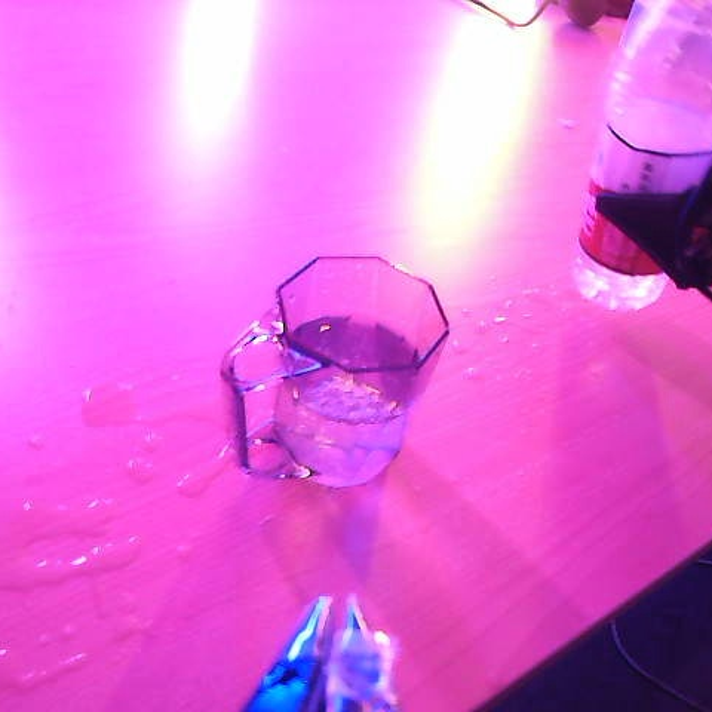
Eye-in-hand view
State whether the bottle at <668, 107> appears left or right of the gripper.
right
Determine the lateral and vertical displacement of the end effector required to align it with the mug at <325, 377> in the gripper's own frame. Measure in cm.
left by 2.6 centimeters; down by 7.1 centimeters
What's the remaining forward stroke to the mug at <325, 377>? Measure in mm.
approximately 188 millimeters
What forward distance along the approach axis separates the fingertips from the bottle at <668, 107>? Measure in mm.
approximately 346 millimeters
